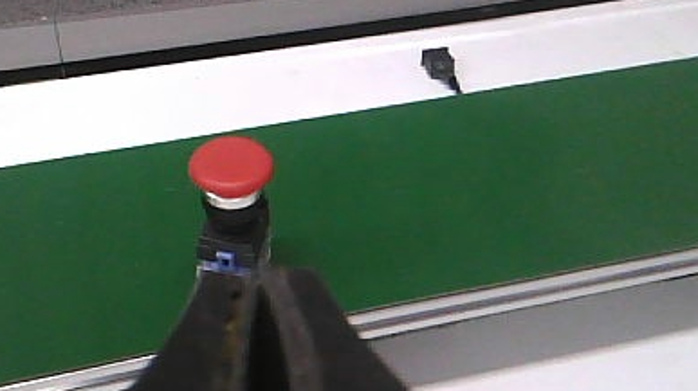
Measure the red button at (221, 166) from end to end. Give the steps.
Physical size ≈ 3.9 cm
Opposite edges: (188, 166), (273, 166)
Apparent size = 273 - 188 = 85 px
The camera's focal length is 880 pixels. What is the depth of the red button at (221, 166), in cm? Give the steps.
Distance from the camera = focal length × physical size / apparent size = 880 × 3.9 / 85 = 40.4 cm
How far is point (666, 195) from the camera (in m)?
0.480
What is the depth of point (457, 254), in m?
0.449
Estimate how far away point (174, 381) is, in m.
0.082
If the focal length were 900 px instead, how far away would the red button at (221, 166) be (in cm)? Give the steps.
Distance from the camera = focal length × physical size / apparent size = 900 × 3.9 / 85 = 41.3 cm
